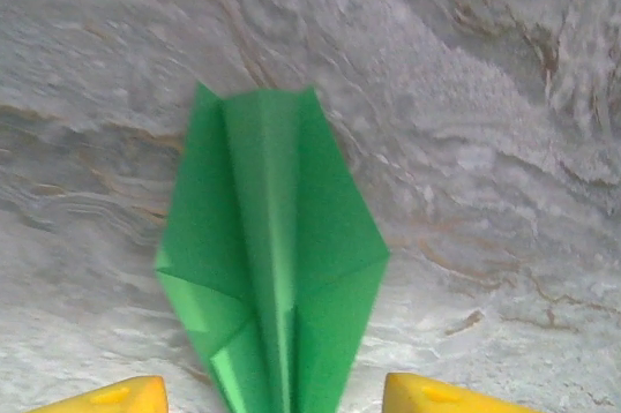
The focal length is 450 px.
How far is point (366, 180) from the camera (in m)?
0.241
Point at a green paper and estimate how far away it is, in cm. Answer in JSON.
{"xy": [275, 253], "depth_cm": 19.4}
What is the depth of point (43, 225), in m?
0.211
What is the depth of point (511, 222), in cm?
25.2
